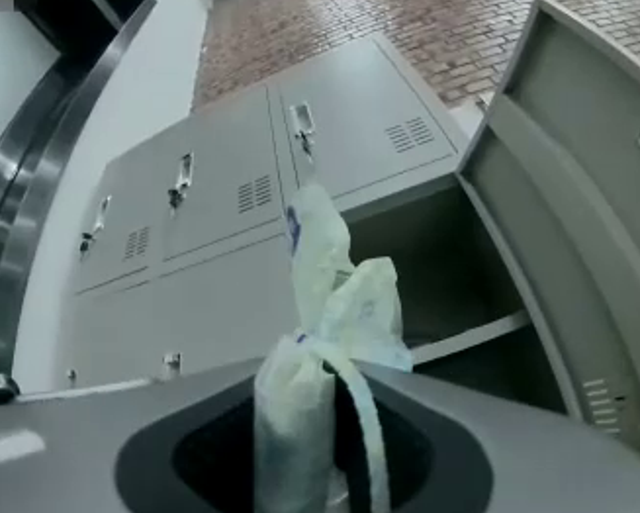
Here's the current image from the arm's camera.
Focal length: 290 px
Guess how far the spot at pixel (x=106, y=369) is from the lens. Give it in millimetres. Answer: 465 millimetres
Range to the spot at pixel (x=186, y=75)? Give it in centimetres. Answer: 161.4 centimetres
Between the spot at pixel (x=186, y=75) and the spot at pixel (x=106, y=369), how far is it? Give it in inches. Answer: 73.6 inches
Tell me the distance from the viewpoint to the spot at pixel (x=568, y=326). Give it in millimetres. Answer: 260 millimetres
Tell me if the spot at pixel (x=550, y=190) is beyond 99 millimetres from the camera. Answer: yes
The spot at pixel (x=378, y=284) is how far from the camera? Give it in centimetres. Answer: 12.6 centimetres
